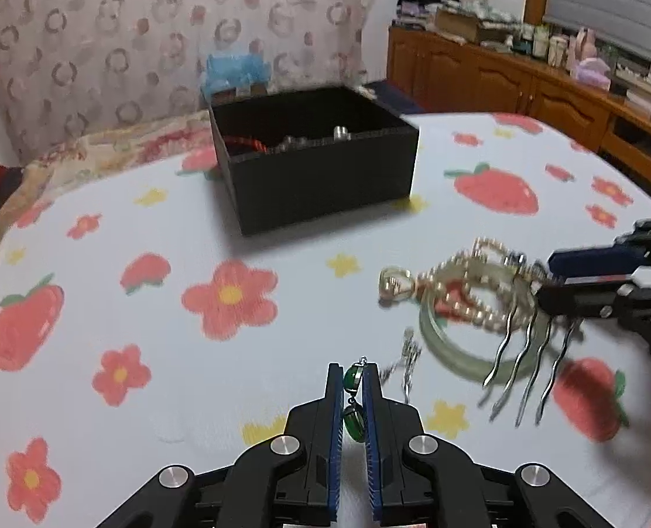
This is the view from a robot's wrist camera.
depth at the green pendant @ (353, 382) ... 0.119 metres.
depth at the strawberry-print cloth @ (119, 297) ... 0.198 metres.
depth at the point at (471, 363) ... 0.161 metres.
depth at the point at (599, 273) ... 0.158 metres.
